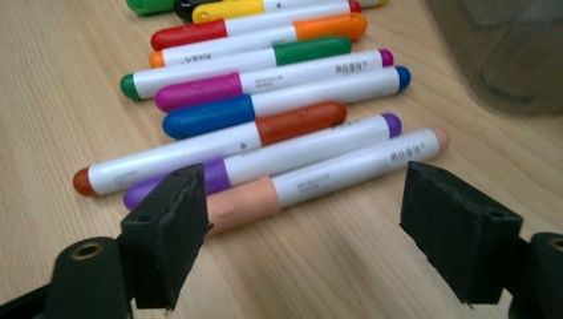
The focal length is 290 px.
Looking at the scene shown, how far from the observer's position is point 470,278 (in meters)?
0.066

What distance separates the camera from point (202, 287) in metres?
0.121

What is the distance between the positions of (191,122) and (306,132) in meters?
0.057

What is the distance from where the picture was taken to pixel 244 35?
6.87 inches

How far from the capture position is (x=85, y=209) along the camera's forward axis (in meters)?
0.139

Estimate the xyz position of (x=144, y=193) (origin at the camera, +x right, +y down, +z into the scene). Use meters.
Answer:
(-0.057, 0.014, 0.119)

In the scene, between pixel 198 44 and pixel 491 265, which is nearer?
pixel 491 265

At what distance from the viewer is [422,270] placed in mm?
122

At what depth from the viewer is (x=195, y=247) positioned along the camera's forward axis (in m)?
0.082

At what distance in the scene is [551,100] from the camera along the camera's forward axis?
0.472 feet

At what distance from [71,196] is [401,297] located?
0.160 meters

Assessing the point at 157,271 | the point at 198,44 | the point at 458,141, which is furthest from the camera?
the point at 198,44

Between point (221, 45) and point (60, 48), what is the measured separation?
0.116m

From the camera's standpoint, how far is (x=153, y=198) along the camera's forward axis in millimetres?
71

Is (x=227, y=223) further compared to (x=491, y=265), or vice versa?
(x=227, y=223)

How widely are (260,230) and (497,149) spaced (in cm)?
12.9

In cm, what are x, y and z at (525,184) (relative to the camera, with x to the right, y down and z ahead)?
(11.9, 1.2, 13.9)

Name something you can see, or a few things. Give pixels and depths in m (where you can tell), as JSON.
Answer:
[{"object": "yellow marker", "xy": [266, 7]}, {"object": "peach-capped marker", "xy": [319, 178], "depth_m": 0.130}]
